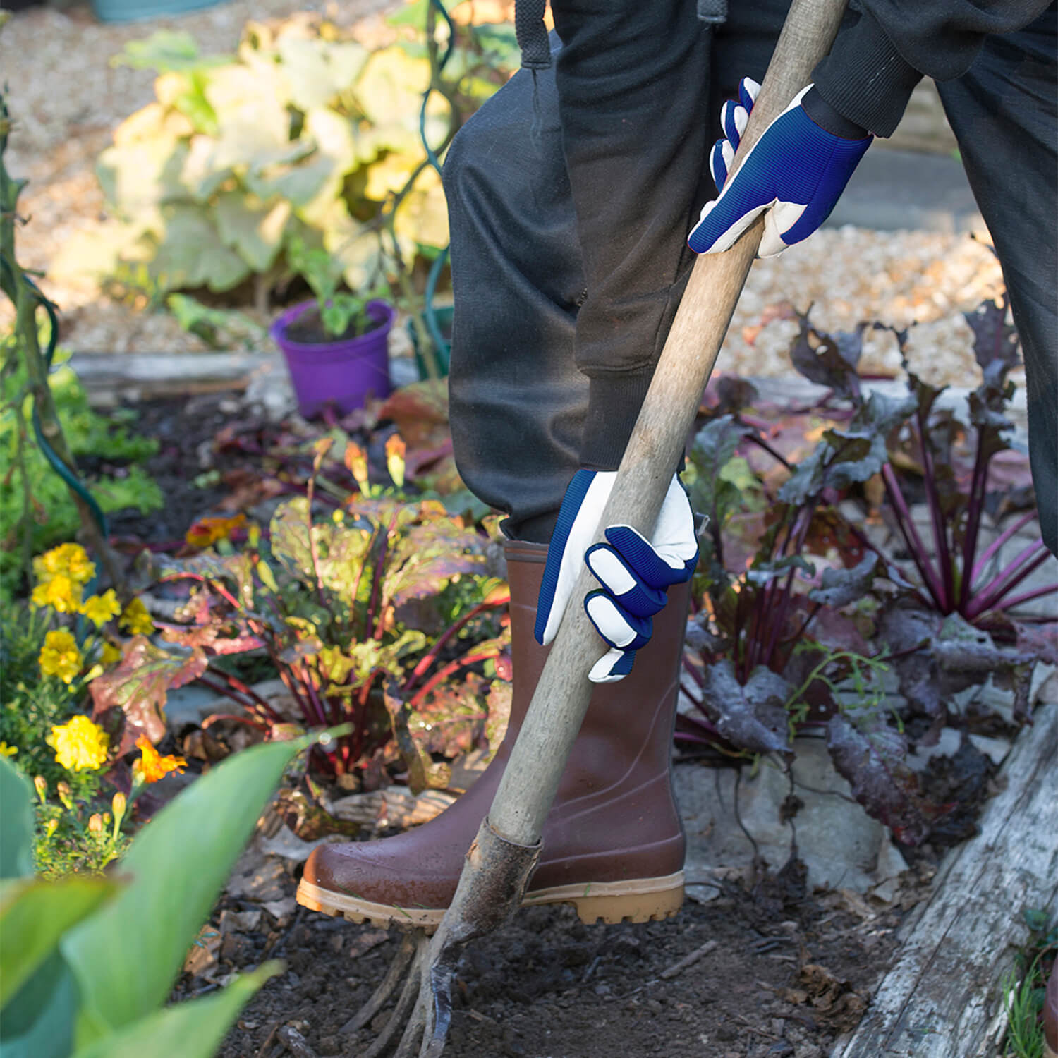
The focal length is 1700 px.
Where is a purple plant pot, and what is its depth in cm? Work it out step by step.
Location: (338, 362)
Edge pixels: (288, 368), (388, 357)
Apparent span = √((388 − 288)² + (368 − 357)²) = 101 px
Actual span ≈ 13.4 cm
Distance from the camera = focal length × actual span ÷ apparent span = 1700 × 13.4 ÷ 101 = 225.5 cm
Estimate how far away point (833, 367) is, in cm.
169.0
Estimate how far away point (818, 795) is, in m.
1.532
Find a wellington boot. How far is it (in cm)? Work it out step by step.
Location: (586, 808)
Edge pixels: (351, 920), (675, 704)
Apparent span = √((675 − 351)² + (920 − 704)²) = 389 px
Actual span ≈ 31.5 cm
Distance from the camera = focal length × actual span ÷ apparent span = 1700 × 31.5 ÷ 389 = 137.7 cm
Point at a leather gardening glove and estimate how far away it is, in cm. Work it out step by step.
Location: (613, 569)
Edge pixels: (588, 677), (616, 472)
Apparent span = √((616 − 588)² + (677 − 472)²) = 207 px
Actual span ≈ 15.4 cm
Distance from the camera = focal length × actual span ÷ apparent span = 1700 × 15.4 ÷ 207 = 126.5 cm
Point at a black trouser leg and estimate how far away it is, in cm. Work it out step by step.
Location: (514, 306)
Edge pixels: (511, 80), (520, 537)
Apparent span = √((520 − 511)² + (537 − 80)²) = 457 px
Actual span ≈ 37.2 cm
Distance from the camera = focal length × actual span ÷ apparent span = 1700 × 37.2 ÷ 457 = 138.4 cm
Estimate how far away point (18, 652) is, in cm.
164.1
